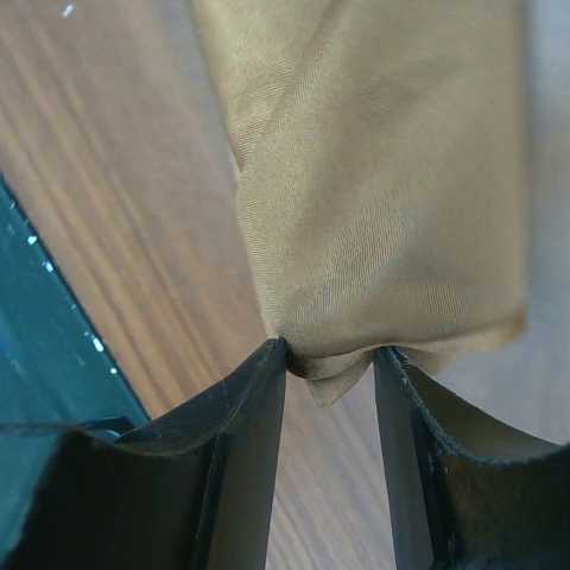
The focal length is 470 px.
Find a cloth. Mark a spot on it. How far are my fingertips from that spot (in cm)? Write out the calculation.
Where the fingertips would meet: at (328, 348), depth ≈ 14.9 cm
Cloth: at (374, 113), depth ≈ 13.6 cm
Forward = object depth - fingertip depth = 13.6 - 14.9 = -1.3 cm
Right of the fingertips ≈ 1.4 cm
Down from the fingertips ≈ -7.0 cm
Straight-line distance = √(forward² + right² + down²) = √((-1.3)² + 1.4² + (-7.0)²) = 7.3 cm
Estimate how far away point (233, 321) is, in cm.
19.9
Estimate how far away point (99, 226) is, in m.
0.194
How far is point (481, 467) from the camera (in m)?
0.045
